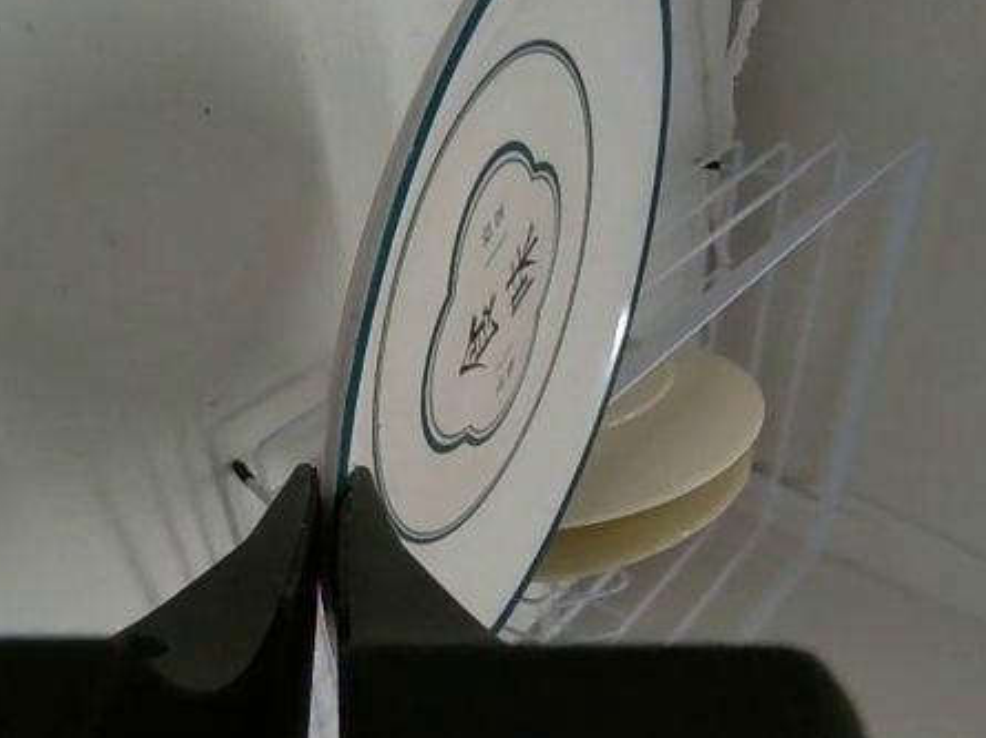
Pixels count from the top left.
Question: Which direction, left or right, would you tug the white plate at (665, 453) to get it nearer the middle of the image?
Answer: Left

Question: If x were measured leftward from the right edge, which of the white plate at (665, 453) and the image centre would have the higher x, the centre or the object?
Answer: The centre

